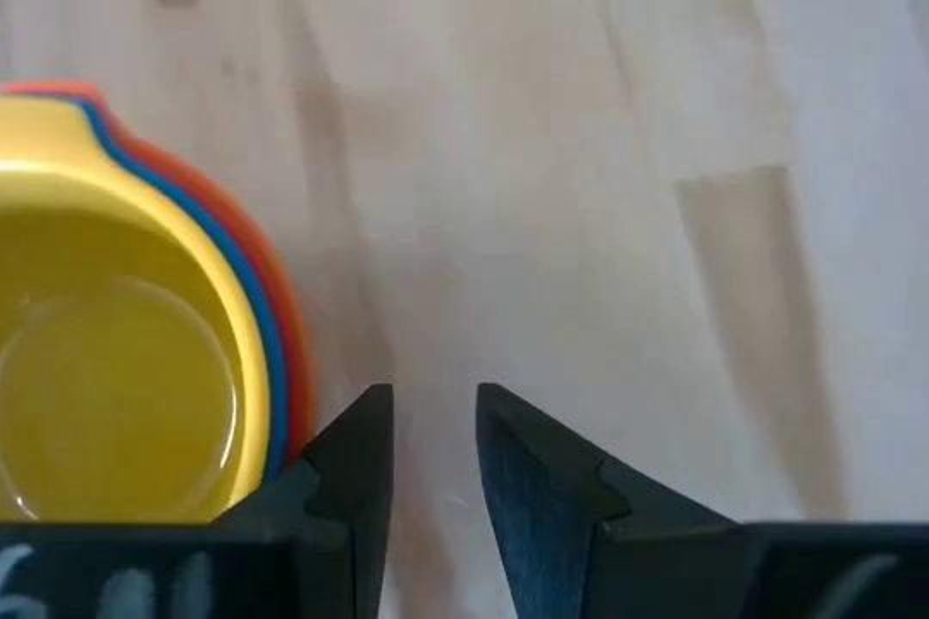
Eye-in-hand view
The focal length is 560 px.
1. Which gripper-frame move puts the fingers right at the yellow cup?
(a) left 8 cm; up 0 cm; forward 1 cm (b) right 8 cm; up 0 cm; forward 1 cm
(a) left 8 cm; up 0 cm; forward 1 cm
